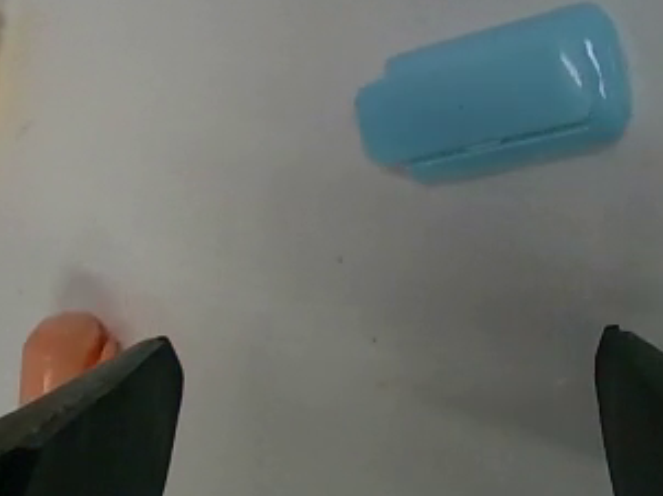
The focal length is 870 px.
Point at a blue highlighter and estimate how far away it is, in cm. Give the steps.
Pixel: (523, 93)
Edges: (360, 133), (624, 67)
Span in pixels = sqrt((624 - 360)^2 + (133 - 67)^2) = 272 px
Actual span: about 4.6 cm
Distance from the camera = focal length * actual span / span in pixels = 870 * 4.6 / 272 = 14.7 cm
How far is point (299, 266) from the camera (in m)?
0.180
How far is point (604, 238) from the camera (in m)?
0.156
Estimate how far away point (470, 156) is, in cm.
15.2
